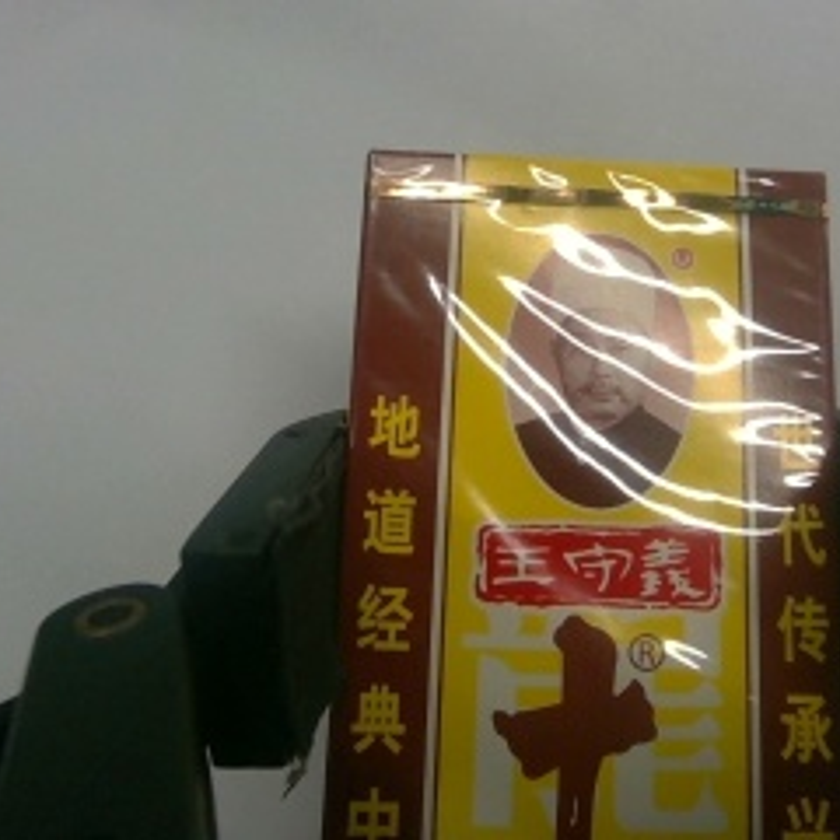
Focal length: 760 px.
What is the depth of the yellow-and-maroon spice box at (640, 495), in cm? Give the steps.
True span: about 5.4 cm
Edge pixels: (348, 495), (831, 495)
Apparent span = 831 - 348 = 483 px
Depth = focal length * true span / apparent span = 760 * 5.4 / 483 = 8.5 cm
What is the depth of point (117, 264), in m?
0.165
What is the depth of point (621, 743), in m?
0.080
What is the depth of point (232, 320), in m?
0.161
